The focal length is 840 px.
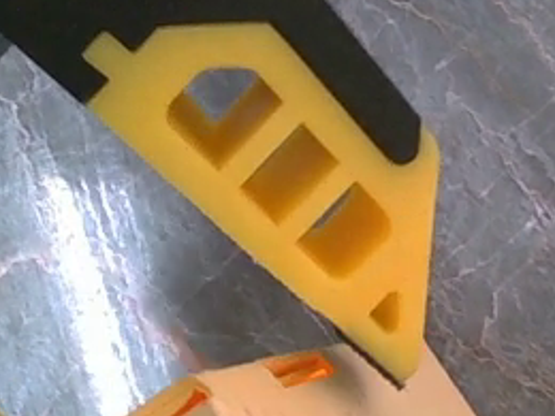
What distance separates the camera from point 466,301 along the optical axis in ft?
0.602

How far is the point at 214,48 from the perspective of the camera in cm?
8.7

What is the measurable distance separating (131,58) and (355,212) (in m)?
0.037

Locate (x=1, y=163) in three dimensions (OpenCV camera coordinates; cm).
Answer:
(-7.3, -1.2, 22.7)

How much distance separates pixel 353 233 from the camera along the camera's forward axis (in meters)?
0.107

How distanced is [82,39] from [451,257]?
0.121 meters

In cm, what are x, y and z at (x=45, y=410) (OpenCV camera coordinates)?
(-5.8, 5.1, 21.2)

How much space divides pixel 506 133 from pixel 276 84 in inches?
4.29

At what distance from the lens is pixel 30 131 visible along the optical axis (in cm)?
22.5

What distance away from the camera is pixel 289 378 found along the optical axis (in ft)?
0.371

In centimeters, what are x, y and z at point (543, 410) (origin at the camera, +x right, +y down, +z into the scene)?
(5.7, 4.4, 17.5)

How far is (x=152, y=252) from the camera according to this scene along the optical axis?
0.209 meters

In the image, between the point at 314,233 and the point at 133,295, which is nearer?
the point at 314,233

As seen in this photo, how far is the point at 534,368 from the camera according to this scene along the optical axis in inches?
6.97

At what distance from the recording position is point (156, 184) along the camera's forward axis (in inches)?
8.33

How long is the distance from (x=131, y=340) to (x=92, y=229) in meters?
0.030

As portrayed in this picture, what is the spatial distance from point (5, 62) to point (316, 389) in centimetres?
15.2

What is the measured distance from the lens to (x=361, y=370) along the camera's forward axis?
138 millimetres

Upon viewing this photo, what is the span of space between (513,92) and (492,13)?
20mm

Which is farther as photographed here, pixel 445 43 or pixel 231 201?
pixel 445 43
